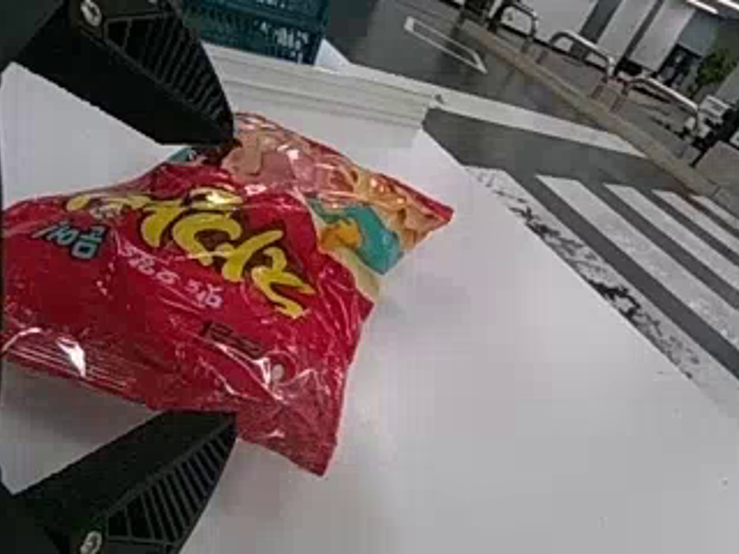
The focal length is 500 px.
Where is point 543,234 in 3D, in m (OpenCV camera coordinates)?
(0.915, -0.224, 2.548)

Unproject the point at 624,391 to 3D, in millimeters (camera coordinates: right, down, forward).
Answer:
(194, 87, 364)

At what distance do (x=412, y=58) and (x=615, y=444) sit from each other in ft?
15.735

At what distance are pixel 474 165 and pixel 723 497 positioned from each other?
2.816 metres

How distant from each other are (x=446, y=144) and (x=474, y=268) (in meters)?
2.813

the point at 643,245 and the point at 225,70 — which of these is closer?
the point at 225,70

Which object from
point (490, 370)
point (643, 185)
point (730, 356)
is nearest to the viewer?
point (490, 370)

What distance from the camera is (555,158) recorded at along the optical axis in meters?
3.866

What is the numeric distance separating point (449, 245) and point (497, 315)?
3.48 inches

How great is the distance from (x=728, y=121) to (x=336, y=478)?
8947mm

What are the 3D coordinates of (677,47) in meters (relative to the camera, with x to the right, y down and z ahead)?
(7.156, -5.359, 10.879)

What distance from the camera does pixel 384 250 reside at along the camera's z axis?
29.4cm

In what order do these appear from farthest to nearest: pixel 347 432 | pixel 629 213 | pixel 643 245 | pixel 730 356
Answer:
1. pixel 629 213
2. pixel 643 245
3. pixel 730 356
4. pixel 347 432

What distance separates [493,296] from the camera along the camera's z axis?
402 mm

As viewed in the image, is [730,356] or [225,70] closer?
[225,70]

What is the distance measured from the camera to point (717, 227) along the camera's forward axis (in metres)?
4.235

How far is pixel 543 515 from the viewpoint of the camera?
25.0 centimetres

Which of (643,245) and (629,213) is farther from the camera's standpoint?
(629,213)

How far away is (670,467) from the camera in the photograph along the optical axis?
0.314 m

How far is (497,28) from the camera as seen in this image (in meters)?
8.302

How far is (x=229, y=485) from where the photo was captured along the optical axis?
0.211 m

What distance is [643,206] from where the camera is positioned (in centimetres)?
378.1

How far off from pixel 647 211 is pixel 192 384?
4.217 meters
